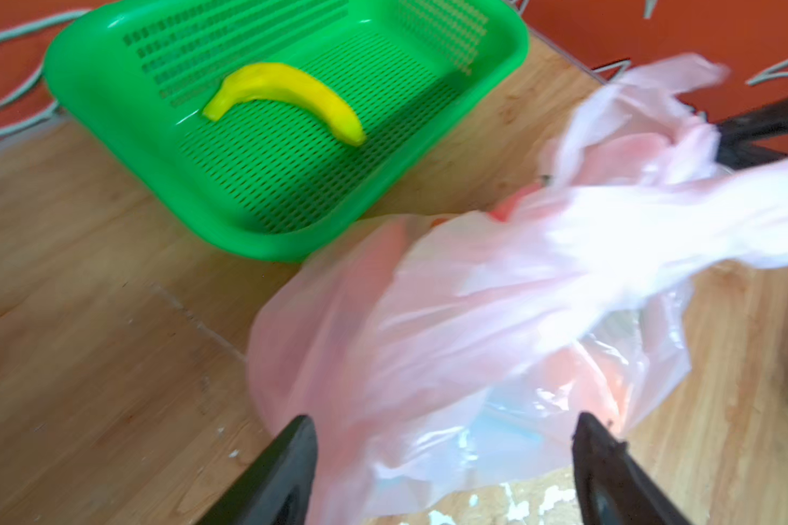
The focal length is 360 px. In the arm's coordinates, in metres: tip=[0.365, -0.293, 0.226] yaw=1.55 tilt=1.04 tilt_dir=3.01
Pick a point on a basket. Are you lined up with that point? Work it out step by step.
Basket: at (62, 84)
Spot straight below the gripper: (387, 459)
Offset right in the image ≈ -0.248 m
Offset up in the image ≈ 0.209 m
Image right, in the arm's axes = (cos(yaw), sin(yaw)) = (cos(1.55), sin(1.55)) = (0.021, 1.000)
Image up, in the arm's axes = (-sin(yaw), cos(yaw)) = (-1.000, 0.021)
Move = offset right · image right + offset up · image up = -0.248 · (0.021, 1.000) + 0.209 · (-1.000, 0.021) = (-0.214, -0.244) m
New position = tip + move = (0.365, -0.293) + (-0.214, -0.244) = (0.151, -0.537) m
Distance to move = √((-0.214)² + (-0.244)²) = 0.325 m
Lined up (within 0.02 m)? 0.325 ≥ 0.02, so no
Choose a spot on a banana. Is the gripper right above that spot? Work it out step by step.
Banana: at (286, 88)
Spot straight below the gripper: (387, 459)
Offset right in the image ≈ -0.128 m
Offset up in the image ≈ 0.308 m
Image right, in the arm's axes = (cos(yaw), sin(yaw)) = (cos(1.55), sin(1.55)) = (0.021, 1.000)
Image up, in the arm's axes = (-sin(yaw), cos(yaw)) = (-1.000, 0.021)
Move = offset right · image right + offset up · image up = -0.128 · (0.021, 1.000) + 0.308 · (-1.000, 0.021) = (-0.311, -0.122) m
New position = tip + move = (0.365, -0.293) + (-0.311, -0.122) = (0.054, -0.415) m
Distance to move = √((-0.311)² + (-0.122)²) = 0.334 m
Lined up (within 0.02 m)? 0.334 ≥ 0.02, so no
